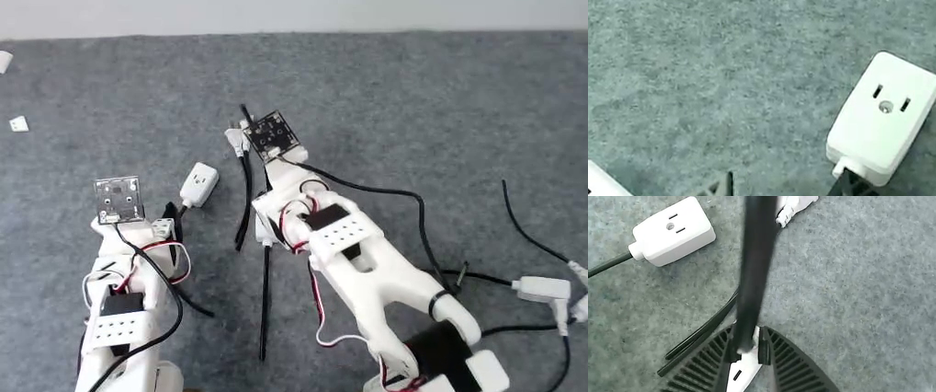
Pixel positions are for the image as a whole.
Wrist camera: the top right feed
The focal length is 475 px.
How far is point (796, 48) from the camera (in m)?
0.183
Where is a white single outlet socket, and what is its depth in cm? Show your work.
Pixel: (886, 115)
Opposite edges: (845, 102), (913, 140)
Apparent size = √((913 − 845)² + (140 − 102)²) = 78 px
True size ≈ 2.5 cm
Distance = focal length × true size / apparent size = 475 × 2.5 / 78 = 15.2 cm
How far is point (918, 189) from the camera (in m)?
0.163
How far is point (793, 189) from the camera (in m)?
0.162
